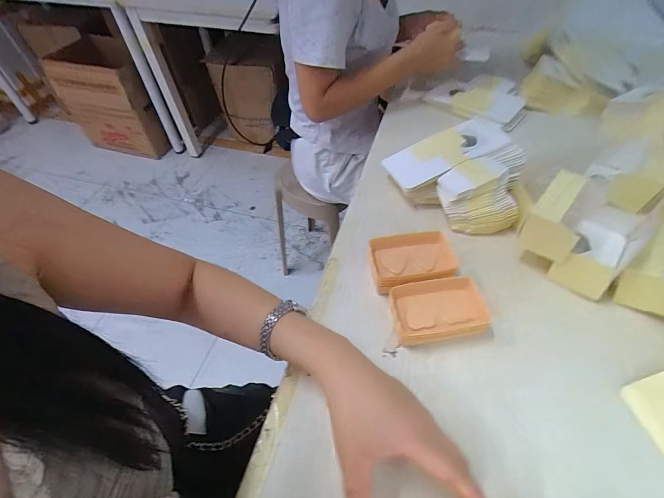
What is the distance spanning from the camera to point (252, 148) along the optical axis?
1815 millimetres

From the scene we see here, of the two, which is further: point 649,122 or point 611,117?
point 611,117

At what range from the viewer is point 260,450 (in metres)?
0.325

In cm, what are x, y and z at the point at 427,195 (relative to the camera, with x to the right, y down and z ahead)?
(14.5, -8.0, 50.6)

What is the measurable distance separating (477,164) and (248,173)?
54.46 inches

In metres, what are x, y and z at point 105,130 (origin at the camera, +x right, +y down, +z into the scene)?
(-1.223, -0.639, 1.801)

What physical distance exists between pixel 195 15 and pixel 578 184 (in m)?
1.344

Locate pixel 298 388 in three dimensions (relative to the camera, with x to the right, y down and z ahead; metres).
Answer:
(-0.036, 0.149, 0.357)

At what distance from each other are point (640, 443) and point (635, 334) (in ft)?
0.393

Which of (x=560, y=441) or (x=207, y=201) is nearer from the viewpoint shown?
(x=560, y=441)

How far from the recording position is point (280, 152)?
71.57 inches

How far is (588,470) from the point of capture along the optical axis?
11.98 inches

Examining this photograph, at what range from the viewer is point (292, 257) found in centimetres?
140.4

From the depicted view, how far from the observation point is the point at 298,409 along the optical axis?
346 mm

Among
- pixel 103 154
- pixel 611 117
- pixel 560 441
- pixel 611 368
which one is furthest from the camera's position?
pixel 103 154

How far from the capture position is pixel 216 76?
1822 mm

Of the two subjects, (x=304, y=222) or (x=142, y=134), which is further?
(x=142, y=134)

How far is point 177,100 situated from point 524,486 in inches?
75.97

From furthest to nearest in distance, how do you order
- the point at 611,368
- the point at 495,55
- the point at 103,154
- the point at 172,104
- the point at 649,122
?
the point at 103,154 → the point at 172,104 → the point at 495,55 → the point at 649,122 → the point at 611,368

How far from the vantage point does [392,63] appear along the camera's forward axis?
2.034 feet

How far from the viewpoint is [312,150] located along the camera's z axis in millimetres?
842

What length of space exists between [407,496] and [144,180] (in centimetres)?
197.9

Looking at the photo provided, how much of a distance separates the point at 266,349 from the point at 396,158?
1.218ft
